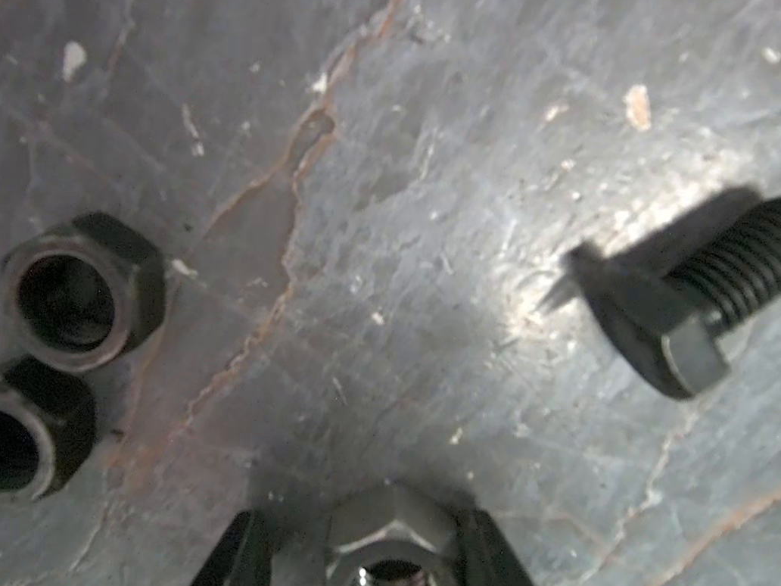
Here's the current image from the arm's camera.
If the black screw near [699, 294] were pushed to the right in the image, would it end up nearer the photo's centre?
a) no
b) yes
a) no
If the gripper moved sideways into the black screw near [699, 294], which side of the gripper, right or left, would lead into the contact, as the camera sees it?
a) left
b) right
b) right
